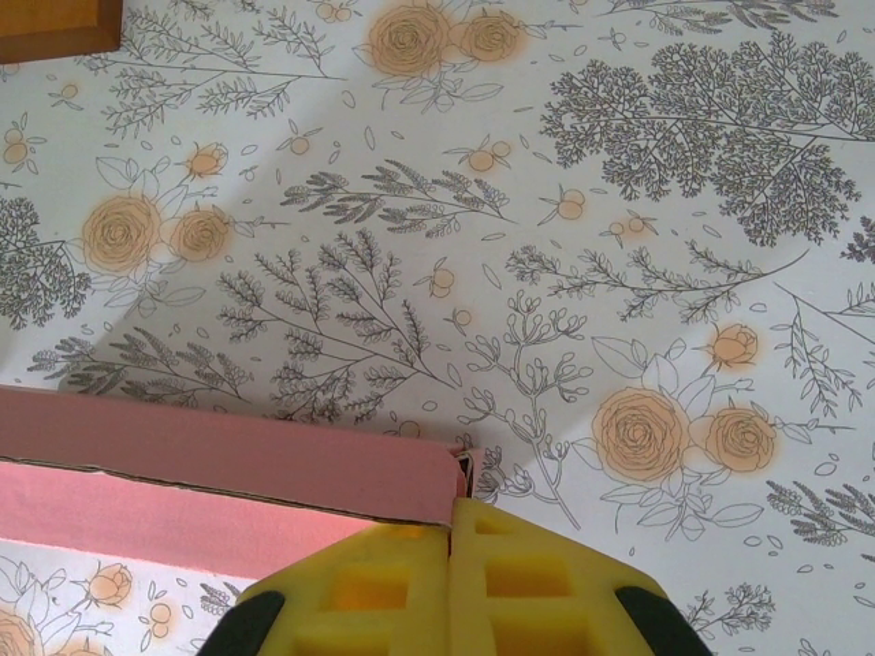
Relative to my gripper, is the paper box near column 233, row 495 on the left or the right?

left

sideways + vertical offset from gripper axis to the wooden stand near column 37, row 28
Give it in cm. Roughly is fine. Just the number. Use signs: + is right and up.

-20, 10

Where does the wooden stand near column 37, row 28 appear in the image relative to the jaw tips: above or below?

above

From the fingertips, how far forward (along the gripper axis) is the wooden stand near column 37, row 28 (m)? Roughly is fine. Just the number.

0.24

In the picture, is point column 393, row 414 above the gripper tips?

yes

